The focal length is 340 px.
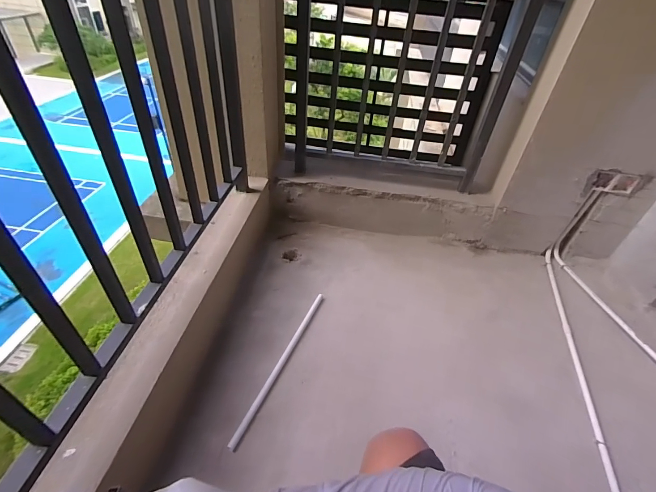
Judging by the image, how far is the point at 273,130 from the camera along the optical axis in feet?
4.872

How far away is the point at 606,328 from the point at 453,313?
0.534m

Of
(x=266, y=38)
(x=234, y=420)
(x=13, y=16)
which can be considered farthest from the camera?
(x=266, y=38)

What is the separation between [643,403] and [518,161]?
0.871 m

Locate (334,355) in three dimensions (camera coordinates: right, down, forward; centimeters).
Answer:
(2.1, 35.1, 110.0)

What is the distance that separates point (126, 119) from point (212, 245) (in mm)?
528

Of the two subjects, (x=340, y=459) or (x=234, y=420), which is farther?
(x=234, y=420)

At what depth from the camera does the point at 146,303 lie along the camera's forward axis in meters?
0.836

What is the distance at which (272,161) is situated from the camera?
1.545 meters

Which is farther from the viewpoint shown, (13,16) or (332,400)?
(332,400)

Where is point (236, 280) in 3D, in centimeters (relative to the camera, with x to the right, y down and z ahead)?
(-33.7, 12.8, 126.7)

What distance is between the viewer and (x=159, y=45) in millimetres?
760

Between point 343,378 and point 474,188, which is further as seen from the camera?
point 474,188

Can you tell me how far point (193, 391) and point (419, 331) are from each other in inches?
28.53

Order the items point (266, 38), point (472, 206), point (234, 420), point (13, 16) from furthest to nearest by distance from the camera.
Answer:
point (472, 206), point (266, 38), point (234, 420), point (13, 16)

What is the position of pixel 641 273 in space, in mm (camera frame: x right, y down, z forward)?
(1206, 108, 1318)

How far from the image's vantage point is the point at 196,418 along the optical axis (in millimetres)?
942

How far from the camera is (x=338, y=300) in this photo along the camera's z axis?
4.248 feet

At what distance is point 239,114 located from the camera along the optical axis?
125.1 cm

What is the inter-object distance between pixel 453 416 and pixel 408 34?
1.231 meters

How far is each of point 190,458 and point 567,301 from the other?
54.73 inches

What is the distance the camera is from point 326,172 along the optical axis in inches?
62.21

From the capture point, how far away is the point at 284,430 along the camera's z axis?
916mm
